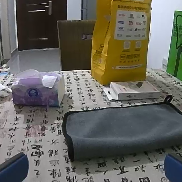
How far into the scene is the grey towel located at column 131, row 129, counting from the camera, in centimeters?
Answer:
~45.0 cm
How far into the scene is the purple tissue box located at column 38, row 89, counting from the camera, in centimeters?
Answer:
~54.6 cm
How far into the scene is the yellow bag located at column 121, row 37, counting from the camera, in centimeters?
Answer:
~64.3 cm
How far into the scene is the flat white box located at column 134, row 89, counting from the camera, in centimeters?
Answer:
~63.4 cm
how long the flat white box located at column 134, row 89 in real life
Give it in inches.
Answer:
~5.9 in
